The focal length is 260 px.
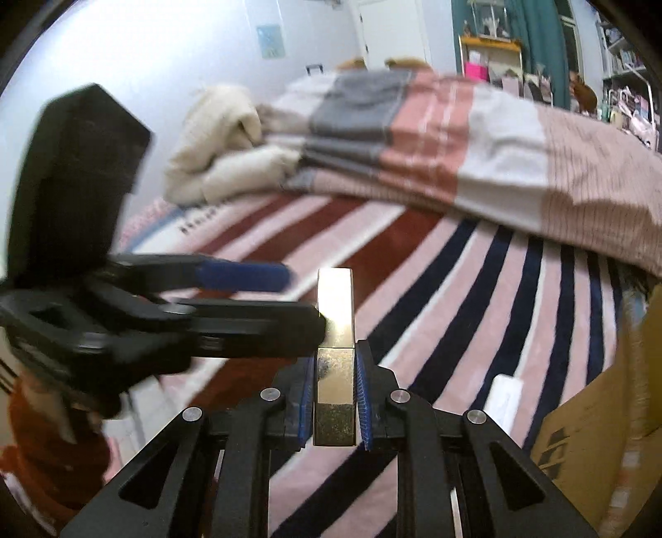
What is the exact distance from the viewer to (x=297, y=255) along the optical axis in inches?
15.73

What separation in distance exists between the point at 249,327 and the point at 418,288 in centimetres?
28.4

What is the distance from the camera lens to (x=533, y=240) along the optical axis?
14.14 inches

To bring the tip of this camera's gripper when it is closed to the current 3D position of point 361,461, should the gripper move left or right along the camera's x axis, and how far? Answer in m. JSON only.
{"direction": "right", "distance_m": 0.027}

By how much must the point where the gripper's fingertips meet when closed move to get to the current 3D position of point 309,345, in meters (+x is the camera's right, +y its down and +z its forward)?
(-0.008, -0.014, -0.041)

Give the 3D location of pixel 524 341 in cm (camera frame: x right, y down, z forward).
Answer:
(23.3, 7.1, 23.2)

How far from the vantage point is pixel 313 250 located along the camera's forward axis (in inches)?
15.93

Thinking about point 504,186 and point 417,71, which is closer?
point 504,186

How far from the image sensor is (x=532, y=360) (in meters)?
0.212

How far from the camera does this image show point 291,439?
6.3 centimetres

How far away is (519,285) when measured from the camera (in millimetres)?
294

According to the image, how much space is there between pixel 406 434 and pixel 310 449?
0.179 m

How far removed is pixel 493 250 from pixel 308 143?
0.454m

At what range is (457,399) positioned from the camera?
8.24 inches

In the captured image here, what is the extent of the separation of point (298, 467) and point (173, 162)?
72.6 centimetres

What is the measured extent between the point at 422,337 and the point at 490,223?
304mm

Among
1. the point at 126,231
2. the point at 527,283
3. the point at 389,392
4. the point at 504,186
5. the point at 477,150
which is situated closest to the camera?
the point at 389,392

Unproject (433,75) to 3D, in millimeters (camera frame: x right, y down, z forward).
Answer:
(252, -499, 424)

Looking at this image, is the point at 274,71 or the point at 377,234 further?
the point at 274,71

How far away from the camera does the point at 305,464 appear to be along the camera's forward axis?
0.613 feet

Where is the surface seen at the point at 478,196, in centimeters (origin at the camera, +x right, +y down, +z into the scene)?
(26.0, -14.9, 37.4)

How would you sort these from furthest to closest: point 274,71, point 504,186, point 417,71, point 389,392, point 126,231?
1. point 274,71
2. point 126,231
3. point 417,71
4. point 504,186
5. point 389,392

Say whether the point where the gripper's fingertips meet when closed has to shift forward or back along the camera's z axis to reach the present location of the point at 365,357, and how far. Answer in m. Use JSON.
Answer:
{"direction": "back", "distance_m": 0.026}

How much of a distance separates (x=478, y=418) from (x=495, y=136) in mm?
478

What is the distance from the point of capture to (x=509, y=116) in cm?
32.8

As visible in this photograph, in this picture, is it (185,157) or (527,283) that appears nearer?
(527,283)

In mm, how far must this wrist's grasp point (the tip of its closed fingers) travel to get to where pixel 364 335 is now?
159
